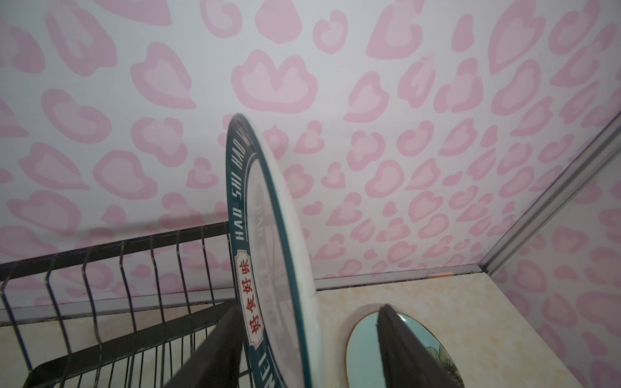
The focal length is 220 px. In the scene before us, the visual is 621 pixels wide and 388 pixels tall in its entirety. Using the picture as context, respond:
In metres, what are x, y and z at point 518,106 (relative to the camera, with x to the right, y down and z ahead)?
(0.330, -0.129, 0.339)

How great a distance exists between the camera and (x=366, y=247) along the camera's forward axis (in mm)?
477

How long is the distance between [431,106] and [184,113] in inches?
13.19

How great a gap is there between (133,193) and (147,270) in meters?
0.162

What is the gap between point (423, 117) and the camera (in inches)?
12.72

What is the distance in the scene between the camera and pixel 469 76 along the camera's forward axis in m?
0.300

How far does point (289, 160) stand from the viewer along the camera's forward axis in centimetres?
32.3

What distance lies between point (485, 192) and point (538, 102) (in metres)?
0.166

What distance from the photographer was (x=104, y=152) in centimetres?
27.0

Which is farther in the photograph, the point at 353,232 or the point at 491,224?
the point at 491,224

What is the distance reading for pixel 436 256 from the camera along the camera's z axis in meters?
0.553

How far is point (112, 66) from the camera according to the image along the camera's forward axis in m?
0.225

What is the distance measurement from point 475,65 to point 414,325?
0.420 metres

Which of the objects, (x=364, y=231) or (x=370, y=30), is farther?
(x=364, y=231)

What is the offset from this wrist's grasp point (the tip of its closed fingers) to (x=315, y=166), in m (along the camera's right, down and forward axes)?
(0.011, -0.092, 0.243)

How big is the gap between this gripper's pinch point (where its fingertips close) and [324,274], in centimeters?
42.7

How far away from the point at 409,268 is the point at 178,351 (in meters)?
0.521

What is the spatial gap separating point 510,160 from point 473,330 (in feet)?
1.077

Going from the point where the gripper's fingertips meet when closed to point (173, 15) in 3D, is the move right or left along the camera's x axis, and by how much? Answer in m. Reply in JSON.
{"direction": "left", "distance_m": 0.132}

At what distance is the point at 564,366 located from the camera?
0.422 m

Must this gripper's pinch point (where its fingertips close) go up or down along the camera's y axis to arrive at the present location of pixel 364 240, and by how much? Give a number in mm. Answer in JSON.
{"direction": "down", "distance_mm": 39}

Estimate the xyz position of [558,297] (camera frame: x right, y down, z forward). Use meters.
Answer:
(0.554, 0.212, 0.478)

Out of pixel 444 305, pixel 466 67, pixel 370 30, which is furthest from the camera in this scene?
pixel 444 305

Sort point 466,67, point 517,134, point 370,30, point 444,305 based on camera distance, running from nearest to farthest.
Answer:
point 370,30
point 466,67
point 517,134
point 444,305

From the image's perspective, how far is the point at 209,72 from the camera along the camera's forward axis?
244mm

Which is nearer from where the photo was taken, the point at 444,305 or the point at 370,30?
the point at 370,30

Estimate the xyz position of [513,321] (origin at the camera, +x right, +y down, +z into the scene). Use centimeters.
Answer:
(45.3, 26.1, 47.7)
